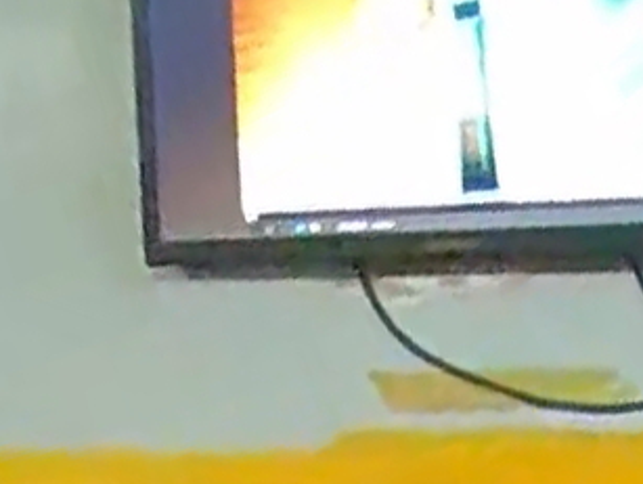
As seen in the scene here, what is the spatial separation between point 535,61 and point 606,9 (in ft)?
0.199

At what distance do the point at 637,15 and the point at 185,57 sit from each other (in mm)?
362

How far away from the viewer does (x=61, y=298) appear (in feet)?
3.899

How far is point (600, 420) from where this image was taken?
1.032 m

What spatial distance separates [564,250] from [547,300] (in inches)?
1.53

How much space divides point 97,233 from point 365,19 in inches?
10.83

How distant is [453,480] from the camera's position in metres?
1.066

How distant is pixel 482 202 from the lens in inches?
40.23

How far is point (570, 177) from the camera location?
100.1 centimetres

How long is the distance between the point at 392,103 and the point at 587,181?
157mm

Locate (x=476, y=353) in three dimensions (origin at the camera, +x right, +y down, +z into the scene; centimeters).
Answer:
(11.3, 8.1, 104.9)

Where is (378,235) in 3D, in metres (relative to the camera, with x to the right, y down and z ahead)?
(0.041, -0.005, 1.053)

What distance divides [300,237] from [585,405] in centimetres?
24.1

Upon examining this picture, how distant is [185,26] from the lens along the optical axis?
114.6 cm

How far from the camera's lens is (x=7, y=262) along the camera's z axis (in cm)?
117.8

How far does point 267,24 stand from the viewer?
41.76 inches

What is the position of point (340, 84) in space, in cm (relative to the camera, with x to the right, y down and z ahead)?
(1.4, -11.5, 105.7)

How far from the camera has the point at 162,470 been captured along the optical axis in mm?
1145
